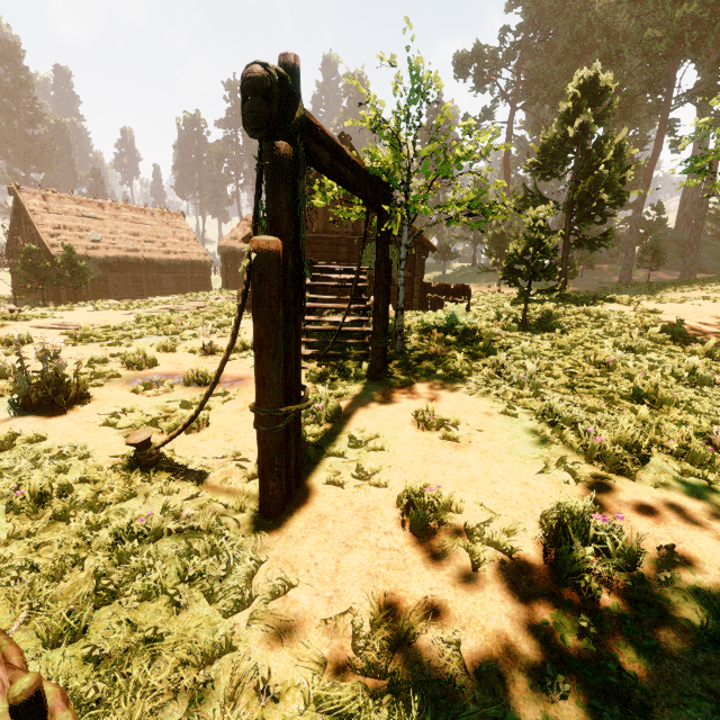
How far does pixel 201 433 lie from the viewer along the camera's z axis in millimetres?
4898

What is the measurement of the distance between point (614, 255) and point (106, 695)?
63628 mm

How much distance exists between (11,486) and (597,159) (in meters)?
18.3

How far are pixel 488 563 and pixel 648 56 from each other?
35.9m

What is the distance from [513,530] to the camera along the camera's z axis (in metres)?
3.00

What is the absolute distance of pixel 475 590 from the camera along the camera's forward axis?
2.54 metres

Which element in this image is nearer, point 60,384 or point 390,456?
point 390,456

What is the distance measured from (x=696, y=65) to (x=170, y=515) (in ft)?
128

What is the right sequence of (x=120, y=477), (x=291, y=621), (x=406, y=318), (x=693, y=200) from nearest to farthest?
(x=291, y=621) → (x=120, y=477) → (x=406, y=318) → (x=693, y=200)

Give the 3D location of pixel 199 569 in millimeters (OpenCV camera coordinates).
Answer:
(-1195, 1564, 2684)

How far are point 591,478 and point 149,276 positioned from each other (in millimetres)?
34115

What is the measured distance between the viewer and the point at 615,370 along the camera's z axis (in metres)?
6.90

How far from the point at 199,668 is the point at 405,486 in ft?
6.49

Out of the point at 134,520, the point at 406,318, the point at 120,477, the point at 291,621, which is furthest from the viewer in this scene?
the point at 406,318

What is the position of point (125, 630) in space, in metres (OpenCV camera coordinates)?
(-1.46, 1.68, 2.24)

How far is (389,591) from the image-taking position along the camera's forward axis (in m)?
2.59

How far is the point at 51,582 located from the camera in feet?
8.40

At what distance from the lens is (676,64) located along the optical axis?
87.1ft

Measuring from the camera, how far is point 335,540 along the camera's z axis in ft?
9.98

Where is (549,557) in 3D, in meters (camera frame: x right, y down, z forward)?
(1.48, 1.54, 2.80)

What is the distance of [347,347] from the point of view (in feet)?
28.6

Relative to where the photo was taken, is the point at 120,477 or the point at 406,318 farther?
the point at 406,318

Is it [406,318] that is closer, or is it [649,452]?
[649,452]
